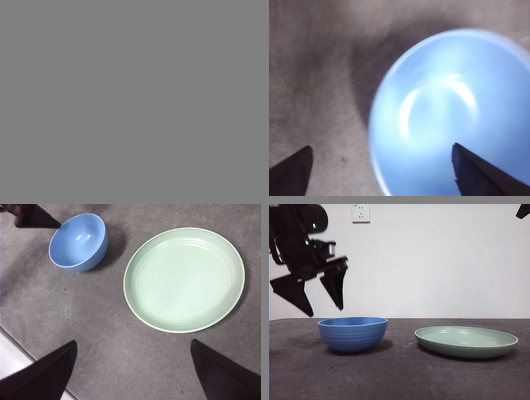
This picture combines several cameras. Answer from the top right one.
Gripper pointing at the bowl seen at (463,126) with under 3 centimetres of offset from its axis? No
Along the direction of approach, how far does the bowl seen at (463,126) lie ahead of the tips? 8.2 centimetres
